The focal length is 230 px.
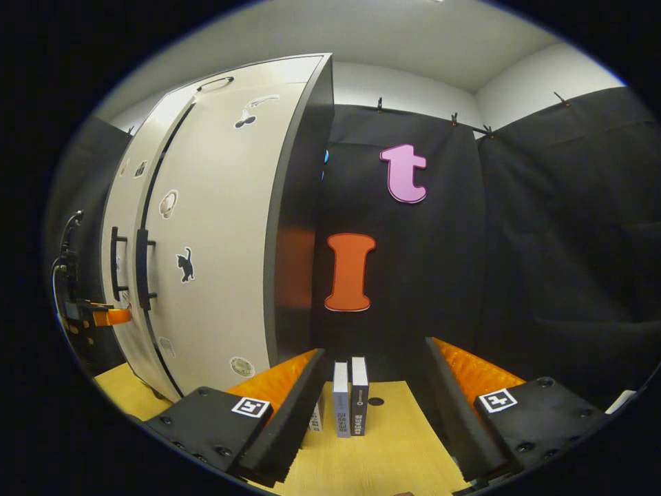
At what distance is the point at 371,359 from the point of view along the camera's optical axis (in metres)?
0.72

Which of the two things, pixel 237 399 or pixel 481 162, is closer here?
pixel 237 399

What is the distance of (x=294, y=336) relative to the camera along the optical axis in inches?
16.52

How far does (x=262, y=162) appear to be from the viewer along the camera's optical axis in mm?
315

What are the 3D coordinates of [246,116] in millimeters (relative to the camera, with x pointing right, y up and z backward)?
(-171, 277, -321)

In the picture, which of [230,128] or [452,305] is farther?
[452,305]

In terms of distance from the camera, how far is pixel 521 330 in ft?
1.63

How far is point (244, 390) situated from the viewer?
0.271 ft

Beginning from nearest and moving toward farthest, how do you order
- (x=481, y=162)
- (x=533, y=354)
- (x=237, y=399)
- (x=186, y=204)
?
(x=237, y=399) < (x=186, y=204) < (x=533, y=354) < (x=481, y=162)

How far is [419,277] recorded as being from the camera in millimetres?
735

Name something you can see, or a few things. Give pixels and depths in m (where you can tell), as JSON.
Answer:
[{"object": "black cloth wall", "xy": [547, 262], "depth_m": 0.452}, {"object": "wooden table", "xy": [395, 455]}]

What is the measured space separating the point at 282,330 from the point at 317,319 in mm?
403

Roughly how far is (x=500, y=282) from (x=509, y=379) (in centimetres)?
80.4

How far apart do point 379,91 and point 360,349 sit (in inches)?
67.20

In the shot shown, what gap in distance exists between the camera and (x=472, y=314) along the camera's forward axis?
27.14 inches

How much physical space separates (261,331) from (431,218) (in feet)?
2.37

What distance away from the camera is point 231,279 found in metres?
0.30

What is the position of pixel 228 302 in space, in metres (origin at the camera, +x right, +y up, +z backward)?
(-0.160, -0.092, -0.302)
